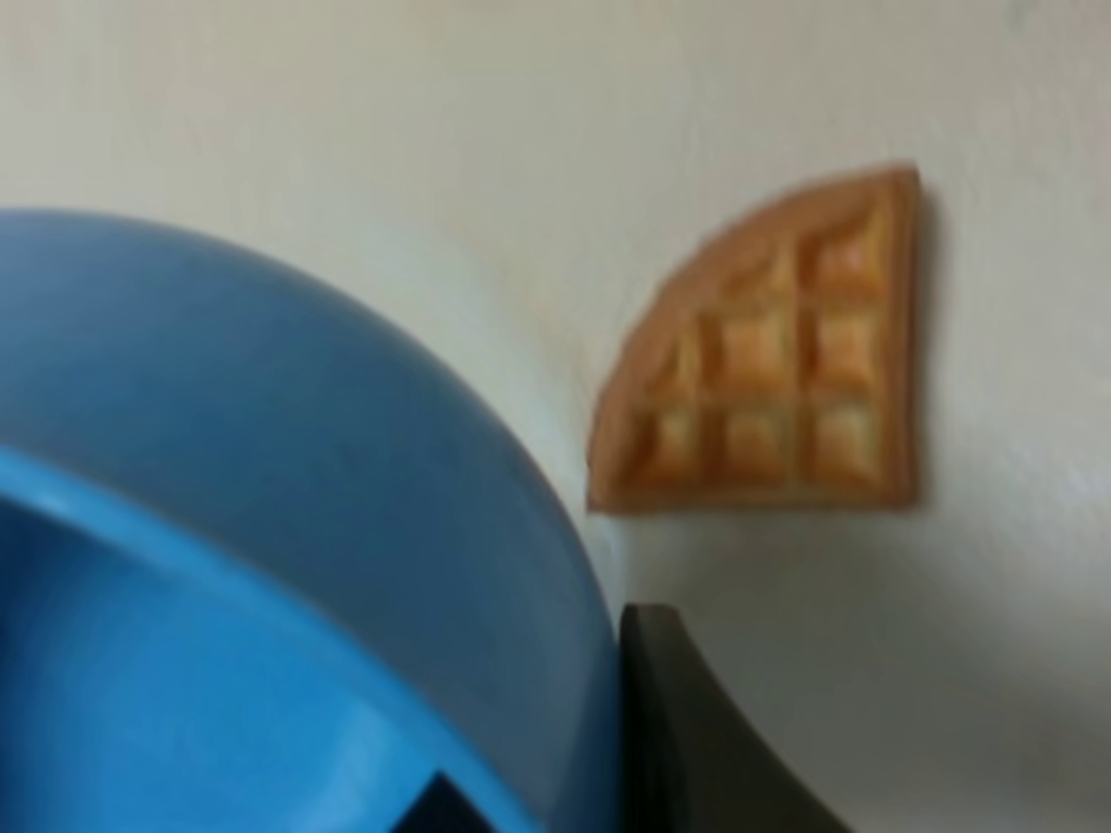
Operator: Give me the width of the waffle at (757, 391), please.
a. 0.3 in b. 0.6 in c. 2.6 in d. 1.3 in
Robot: c
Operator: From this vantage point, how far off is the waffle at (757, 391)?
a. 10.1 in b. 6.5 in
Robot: a
